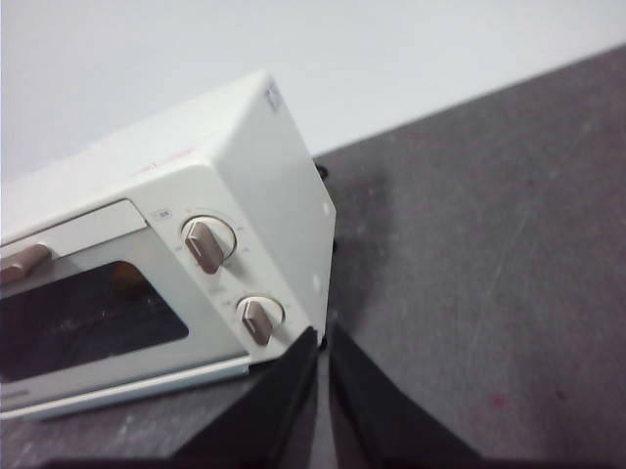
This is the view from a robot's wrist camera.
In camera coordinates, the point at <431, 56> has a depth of 64.4 cm.
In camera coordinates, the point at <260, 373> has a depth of 39.0 cm.
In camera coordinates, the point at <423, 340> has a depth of 34.8 cm.
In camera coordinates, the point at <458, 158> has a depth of 54.8 cm.
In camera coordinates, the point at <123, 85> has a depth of 70.1 cm.
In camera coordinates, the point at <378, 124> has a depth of 71.0 cm.
